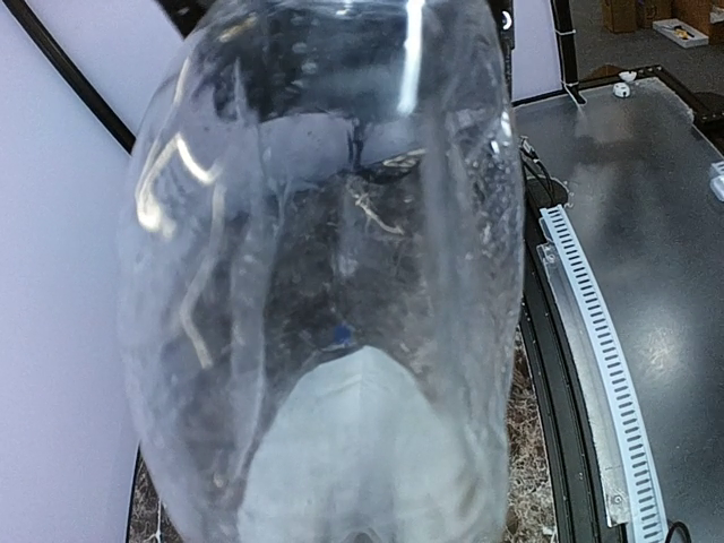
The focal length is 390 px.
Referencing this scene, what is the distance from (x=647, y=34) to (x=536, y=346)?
9.483ft

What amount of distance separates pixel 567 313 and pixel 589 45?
2486 mm

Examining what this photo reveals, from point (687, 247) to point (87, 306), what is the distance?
1.06 meters

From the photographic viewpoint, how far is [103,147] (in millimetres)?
766

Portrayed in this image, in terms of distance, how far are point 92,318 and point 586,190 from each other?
0.95 metres

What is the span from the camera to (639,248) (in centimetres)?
46.6

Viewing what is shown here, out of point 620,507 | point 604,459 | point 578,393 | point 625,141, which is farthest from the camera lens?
point 625,141

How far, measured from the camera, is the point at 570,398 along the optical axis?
40.6cm

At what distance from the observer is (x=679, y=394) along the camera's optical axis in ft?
1.11

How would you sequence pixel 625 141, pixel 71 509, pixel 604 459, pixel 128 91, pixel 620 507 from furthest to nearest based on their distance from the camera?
pixel 128 91 → pixel 625 141 → pixel 71 509 → pixel 604 459 → pixel 620 507

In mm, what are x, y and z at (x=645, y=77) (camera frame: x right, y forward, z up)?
(688, 649, 458)

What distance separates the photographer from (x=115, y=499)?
0.56 metres

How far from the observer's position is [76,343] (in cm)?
60.2

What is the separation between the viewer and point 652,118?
58.1 centimetres

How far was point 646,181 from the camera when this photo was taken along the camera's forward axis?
51.7 centimetres

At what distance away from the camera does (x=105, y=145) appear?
0.78 meters

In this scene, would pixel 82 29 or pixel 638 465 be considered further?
pixel 82 29

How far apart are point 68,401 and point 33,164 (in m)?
0.47

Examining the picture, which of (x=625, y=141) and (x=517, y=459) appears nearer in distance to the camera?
(x=517, y=459)

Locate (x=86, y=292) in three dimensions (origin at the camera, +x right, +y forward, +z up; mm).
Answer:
(-536, 655, -40)

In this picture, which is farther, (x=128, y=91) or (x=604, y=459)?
(x=128, y=91)

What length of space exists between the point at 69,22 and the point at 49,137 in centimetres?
27.5

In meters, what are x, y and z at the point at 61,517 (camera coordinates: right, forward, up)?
(-0.501, 0.441, -0.421)
